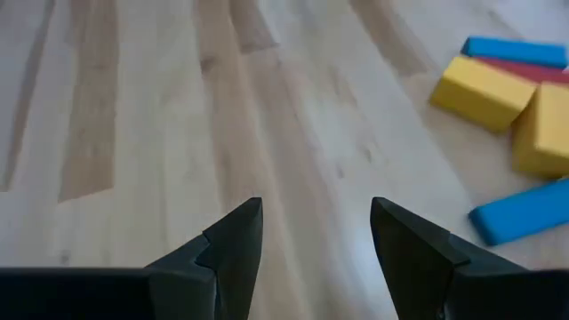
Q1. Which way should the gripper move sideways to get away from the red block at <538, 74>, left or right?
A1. Left.

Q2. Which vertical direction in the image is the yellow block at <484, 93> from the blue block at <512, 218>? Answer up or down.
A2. Up.

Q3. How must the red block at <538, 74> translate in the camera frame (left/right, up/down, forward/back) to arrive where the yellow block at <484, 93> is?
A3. 5.9 centimetres left, 2.2 centimetres down, 2.2 centimetres back.

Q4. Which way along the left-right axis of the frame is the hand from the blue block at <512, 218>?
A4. Left.

